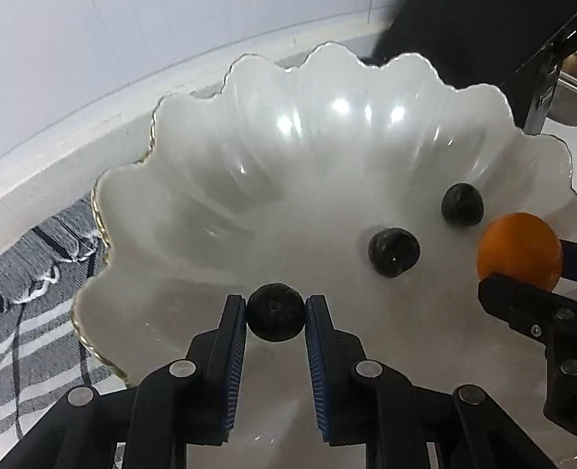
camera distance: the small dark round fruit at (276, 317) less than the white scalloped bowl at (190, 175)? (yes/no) yes
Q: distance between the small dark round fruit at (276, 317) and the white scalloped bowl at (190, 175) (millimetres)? 107 millimetres
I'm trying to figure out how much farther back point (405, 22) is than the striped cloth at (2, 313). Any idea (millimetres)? 65 millimetres
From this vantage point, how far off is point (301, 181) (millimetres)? 223 millimetres
